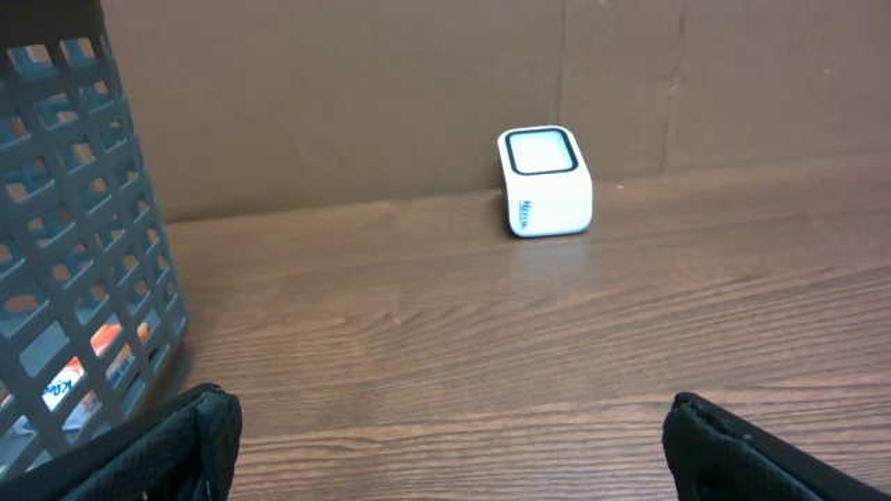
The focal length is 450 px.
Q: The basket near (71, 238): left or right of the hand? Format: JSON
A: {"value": "left"}
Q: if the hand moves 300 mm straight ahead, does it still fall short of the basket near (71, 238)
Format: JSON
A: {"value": false}
